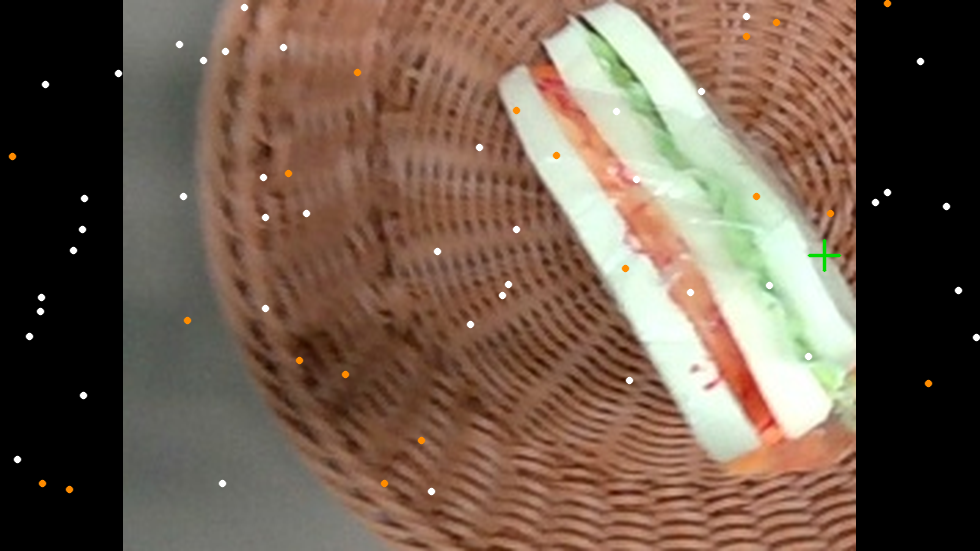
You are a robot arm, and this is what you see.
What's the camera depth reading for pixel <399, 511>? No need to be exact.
34 cm

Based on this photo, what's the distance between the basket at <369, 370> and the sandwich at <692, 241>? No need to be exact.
14 cm

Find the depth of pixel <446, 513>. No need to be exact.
36 cm

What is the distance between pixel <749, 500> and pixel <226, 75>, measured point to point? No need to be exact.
22 cm

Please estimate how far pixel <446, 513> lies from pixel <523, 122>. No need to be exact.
13 cm

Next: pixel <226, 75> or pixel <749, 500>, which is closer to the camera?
Pixel <226, 75>

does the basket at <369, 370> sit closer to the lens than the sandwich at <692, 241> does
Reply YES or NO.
NO

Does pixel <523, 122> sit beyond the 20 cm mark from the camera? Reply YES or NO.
YES

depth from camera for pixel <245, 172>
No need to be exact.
32 cm

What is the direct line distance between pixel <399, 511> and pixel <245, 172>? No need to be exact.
11 cm

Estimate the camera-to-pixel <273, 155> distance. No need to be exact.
32 cm

